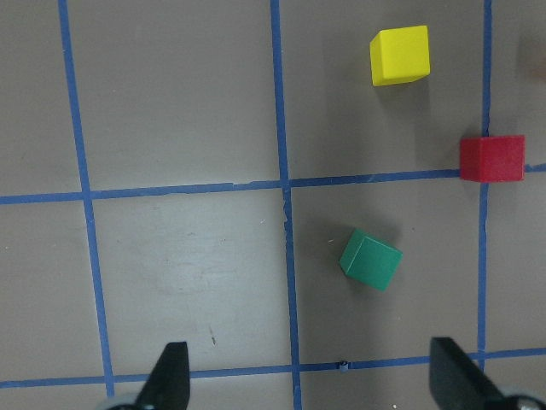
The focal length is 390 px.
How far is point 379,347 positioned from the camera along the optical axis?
0.509m

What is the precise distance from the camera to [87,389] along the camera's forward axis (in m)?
0.511

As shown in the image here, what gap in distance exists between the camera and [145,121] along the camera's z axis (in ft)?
1.524

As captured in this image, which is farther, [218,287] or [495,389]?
[218,287]

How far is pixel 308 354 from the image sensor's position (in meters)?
0.509

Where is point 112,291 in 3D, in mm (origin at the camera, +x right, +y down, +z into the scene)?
(-206, 109, 493)

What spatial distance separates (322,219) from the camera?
48.4 cm

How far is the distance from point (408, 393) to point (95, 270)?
0.432 m

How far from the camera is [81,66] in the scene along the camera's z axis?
17.91 inches

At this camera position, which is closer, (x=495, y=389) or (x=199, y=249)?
(x=495, y=389)

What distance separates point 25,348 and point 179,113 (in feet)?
1.182

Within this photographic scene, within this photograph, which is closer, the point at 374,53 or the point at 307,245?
the point at 374,53

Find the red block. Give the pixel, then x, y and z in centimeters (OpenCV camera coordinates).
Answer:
(492, 158), at (23.4, -5.0, 42.7)

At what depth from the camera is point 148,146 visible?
0.469 m

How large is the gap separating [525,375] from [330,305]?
0.279 m

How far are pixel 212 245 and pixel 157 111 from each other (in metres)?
0.173

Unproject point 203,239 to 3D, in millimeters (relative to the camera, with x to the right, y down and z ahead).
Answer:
(-90, 43, 486)

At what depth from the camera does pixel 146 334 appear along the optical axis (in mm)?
502
